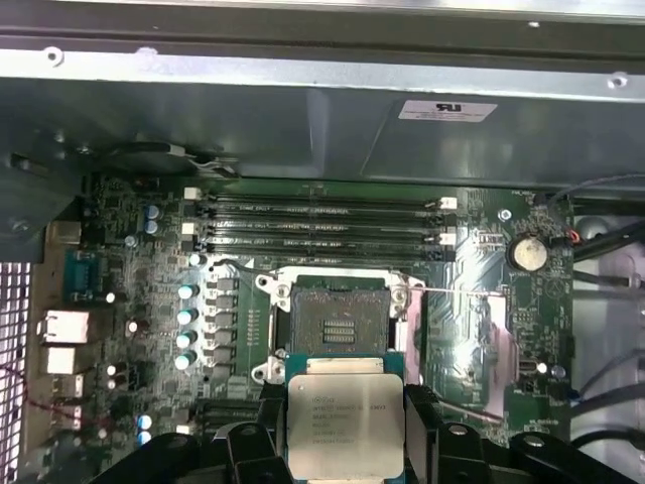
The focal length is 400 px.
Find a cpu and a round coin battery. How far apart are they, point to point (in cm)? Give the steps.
Cpu: pixel (346, 421), depth ≈ 14.7 cm
Round coin battery: pixel (527, 252), depth ≈ 23.9 cm
Gap across the image ≈ 13.1 cm
Depth gap = 23.9 − 14.7 = 9.2 cm
Straight-line distance = √(gap across the image² + depth gap²) = √(13.1² + 9.2²) = 16.0 cm
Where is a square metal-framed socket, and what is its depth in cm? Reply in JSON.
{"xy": [339, 324], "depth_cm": 24.0}
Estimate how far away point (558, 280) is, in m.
0.24
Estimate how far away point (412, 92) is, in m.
0.10
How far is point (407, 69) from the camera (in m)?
0.10
